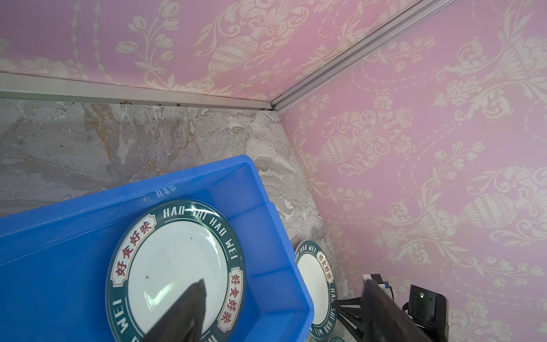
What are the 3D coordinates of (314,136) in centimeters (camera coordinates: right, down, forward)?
(13.0, -10.3, 71.0)

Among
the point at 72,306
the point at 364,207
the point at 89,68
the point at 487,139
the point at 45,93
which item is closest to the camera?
the point at 72,306

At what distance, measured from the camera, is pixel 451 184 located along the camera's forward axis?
555mm

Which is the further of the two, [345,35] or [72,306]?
[345,35]

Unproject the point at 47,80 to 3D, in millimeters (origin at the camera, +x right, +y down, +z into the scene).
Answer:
(-262, -99, 274)

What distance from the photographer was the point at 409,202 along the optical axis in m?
0.61

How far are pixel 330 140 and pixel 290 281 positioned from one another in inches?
17.68

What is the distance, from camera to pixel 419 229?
2.003ft

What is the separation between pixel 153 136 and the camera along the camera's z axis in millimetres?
348

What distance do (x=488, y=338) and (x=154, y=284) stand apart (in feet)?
2.65

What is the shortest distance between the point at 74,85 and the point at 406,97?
0.66 metres

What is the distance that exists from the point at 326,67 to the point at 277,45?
0.820 feet

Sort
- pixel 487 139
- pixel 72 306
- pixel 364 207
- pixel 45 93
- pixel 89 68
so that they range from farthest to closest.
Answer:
pixel 364 207
pixel 487 139
pixel 89 68
pixel 45 93
pixel 72 306

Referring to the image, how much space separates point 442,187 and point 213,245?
57.2 centimetres

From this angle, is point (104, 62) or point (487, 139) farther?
point (487, 139)

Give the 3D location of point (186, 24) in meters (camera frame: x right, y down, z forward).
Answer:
(-0.111, -0.178, 0.294)

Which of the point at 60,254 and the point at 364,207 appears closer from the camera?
the point at 60,254

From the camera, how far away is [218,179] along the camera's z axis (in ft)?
1.16

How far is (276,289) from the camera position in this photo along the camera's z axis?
351 mm

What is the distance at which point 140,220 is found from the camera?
0.875 ft

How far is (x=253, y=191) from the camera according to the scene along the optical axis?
342 mm

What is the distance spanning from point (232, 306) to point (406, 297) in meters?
0.59

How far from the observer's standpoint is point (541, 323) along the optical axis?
51.7 cm
